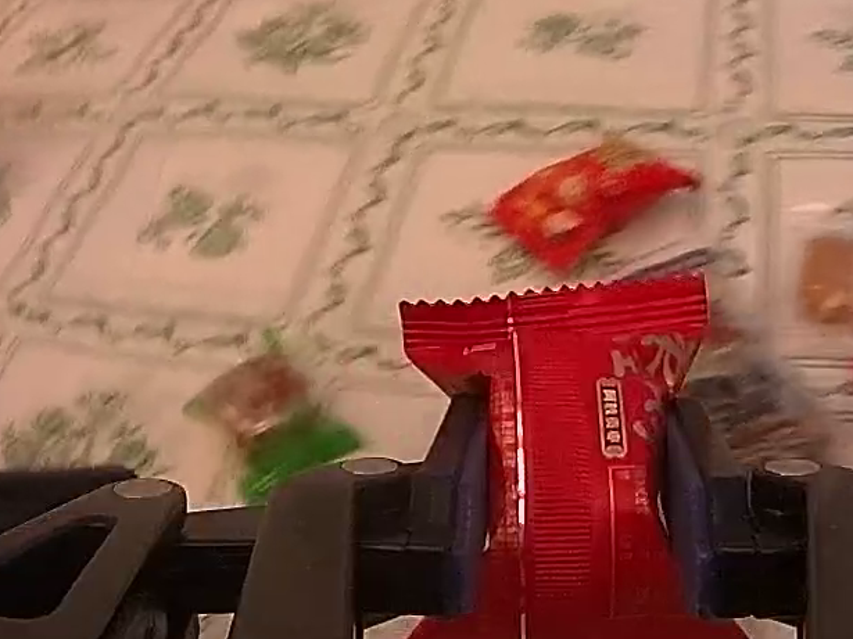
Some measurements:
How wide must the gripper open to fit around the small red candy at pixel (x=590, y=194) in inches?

0.9

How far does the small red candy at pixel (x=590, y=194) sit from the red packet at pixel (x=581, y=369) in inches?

5.0

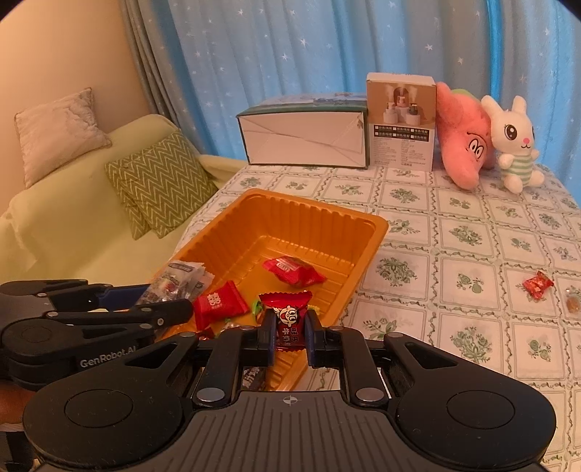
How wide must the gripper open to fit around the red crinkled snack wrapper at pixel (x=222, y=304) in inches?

1.3

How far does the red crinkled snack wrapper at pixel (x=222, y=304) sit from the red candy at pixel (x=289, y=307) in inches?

7.3

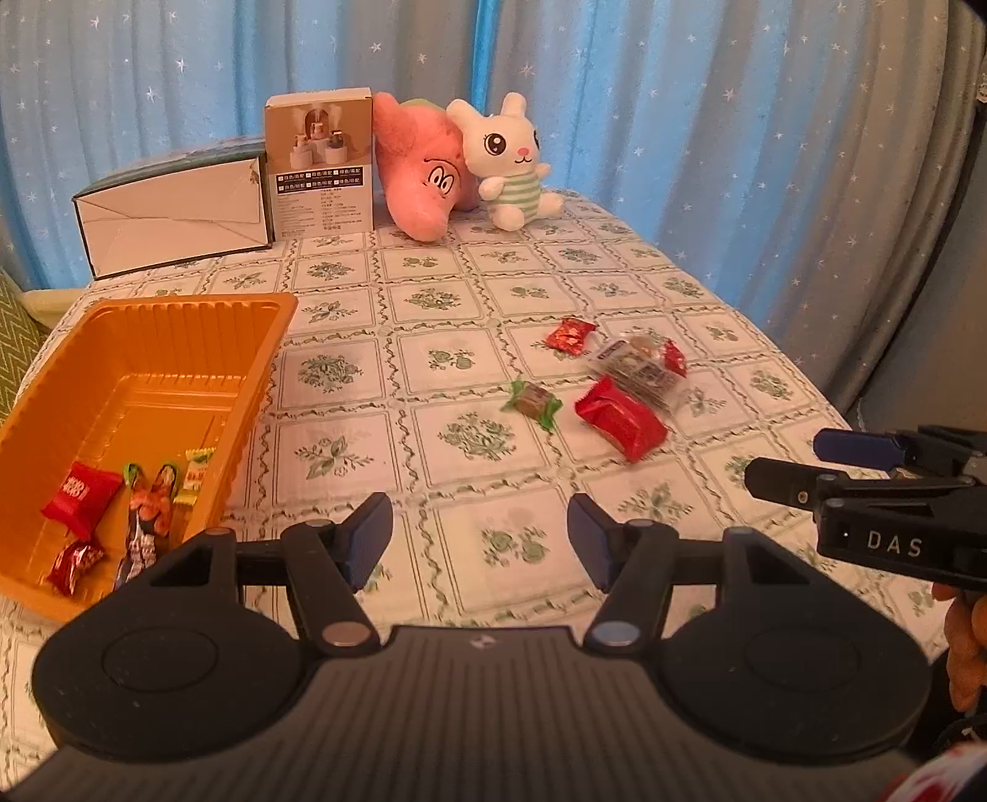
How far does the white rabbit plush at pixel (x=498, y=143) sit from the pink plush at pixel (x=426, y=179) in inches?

4.0

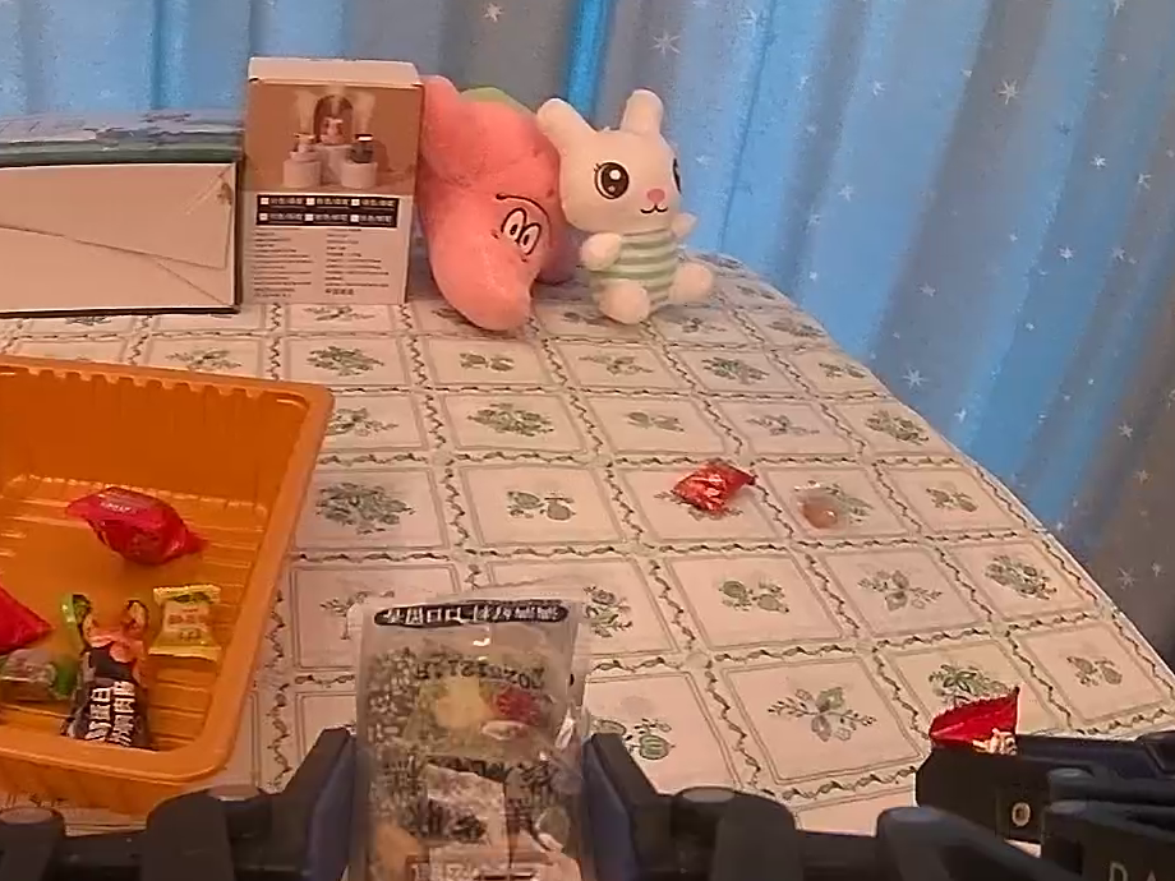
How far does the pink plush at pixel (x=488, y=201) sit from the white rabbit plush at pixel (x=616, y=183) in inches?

4.0

